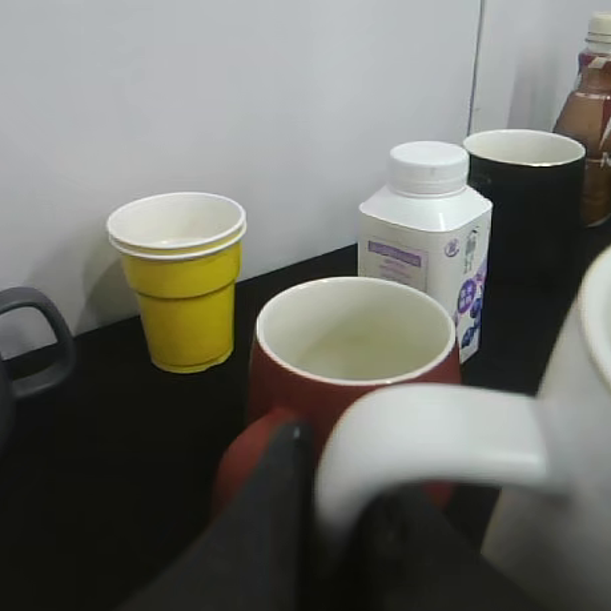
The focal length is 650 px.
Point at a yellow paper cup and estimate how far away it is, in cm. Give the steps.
Position in the image: (188, 325)
Opposite edges: (177, 193), (177, 372)
Apparent span = 372 − 193 = 179 px
Real span ≈ 10.0 cm
Depth = focal length × real span / apparent span = 650 × 10.0 / 179 = 36.3 cm
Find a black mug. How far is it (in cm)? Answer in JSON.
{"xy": [529, 172], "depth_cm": 41.2}
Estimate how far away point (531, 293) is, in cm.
42.8
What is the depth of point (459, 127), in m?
0.532
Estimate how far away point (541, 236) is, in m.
0.426
